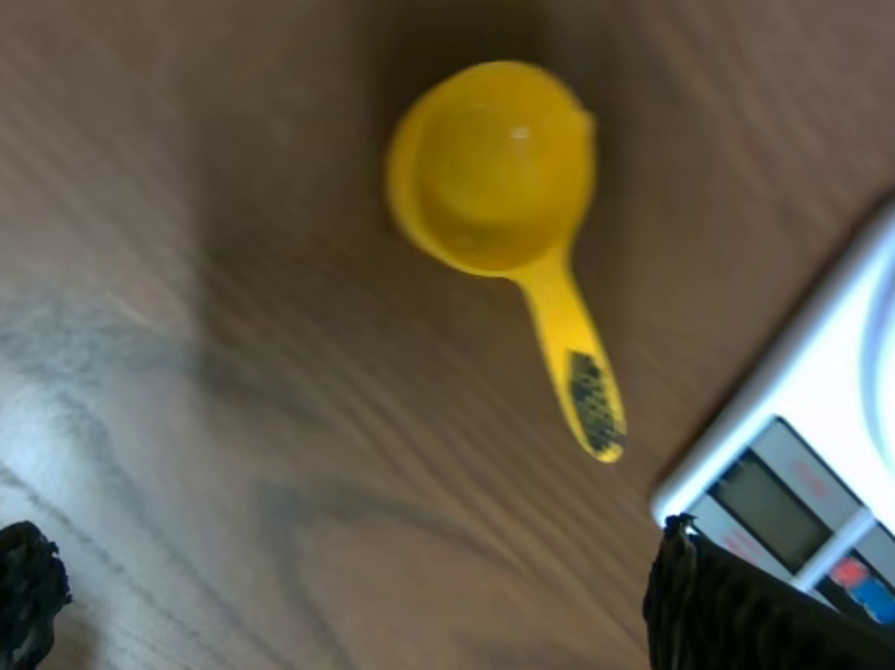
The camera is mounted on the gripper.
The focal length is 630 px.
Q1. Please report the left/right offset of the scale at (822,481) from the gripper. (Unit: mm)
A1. Around 185 millimeters right.

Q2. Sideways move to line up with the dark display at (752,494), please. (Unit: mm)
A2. About 155 millimeters right.

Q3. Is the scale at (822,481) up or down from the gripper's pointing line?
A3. The gripper should go down.

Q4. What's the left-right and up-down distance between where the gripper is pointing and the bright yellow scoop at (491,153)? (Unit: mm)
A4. 45 millimeters right and 38 millimeters up, roughly.

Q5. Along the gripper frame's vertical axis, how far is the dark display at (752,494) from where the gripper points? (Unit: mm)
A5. You'd move 88 millimeters down.

